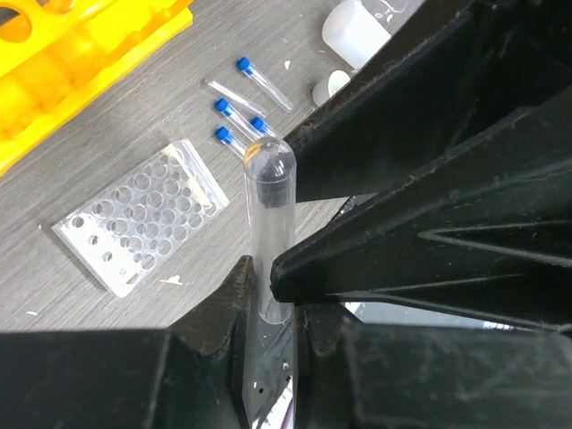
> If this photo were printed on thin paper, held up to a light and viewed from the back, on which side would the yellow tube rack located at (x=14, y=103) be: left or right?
right
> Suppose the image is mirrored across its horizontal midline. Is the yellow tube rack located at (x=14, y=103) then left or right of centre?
left
